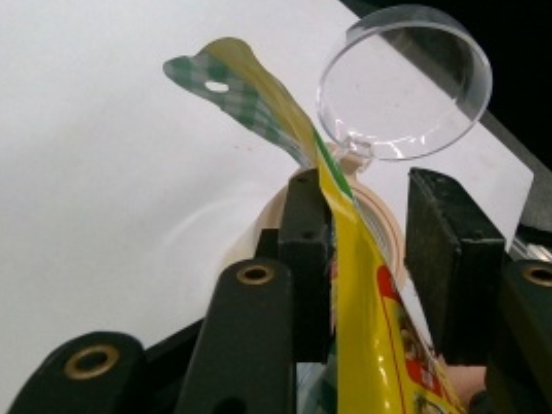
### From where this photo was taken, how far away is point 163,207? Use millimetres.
The camera is 298 mm from point 163,207.

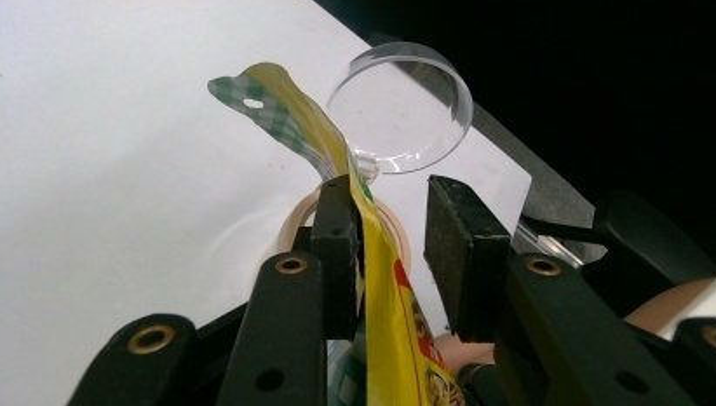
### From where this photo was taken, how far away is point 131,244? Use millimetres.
The camera is 259 mm from point 131,244.

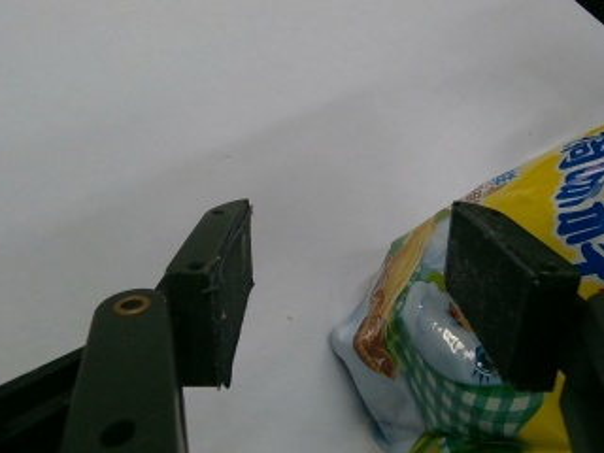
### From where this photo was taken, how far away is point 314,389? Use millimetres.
The camera is 186 mm from point 314,389.

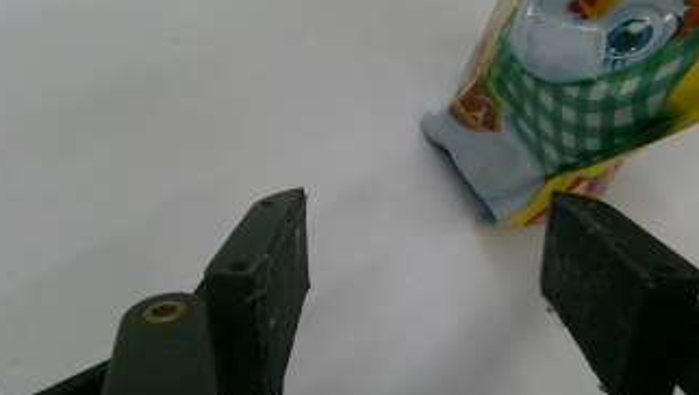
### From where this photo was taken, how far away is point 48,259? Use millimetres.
The camera is 142 mm from point 48,259.

